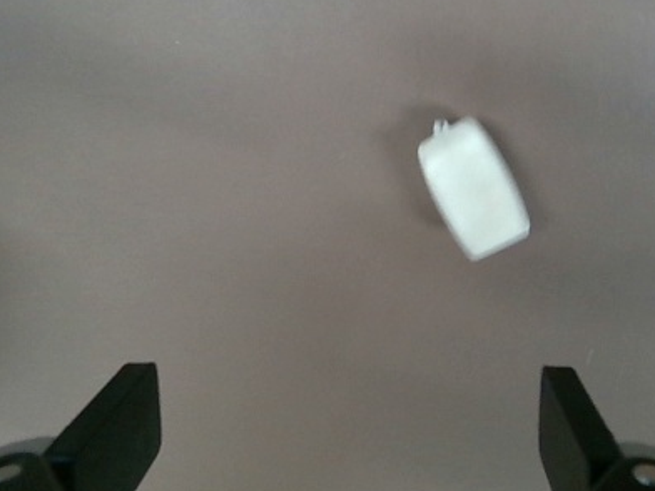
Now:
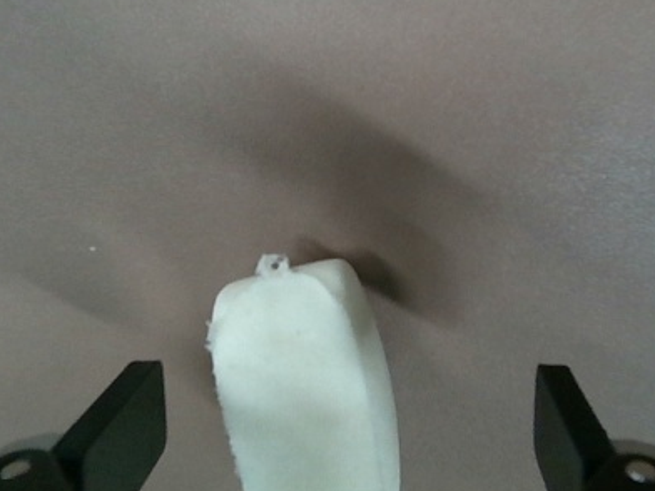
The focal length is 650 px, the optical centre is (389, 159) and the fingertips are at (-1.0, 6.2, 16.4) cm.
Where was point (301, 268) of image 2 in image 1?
[455, 124]
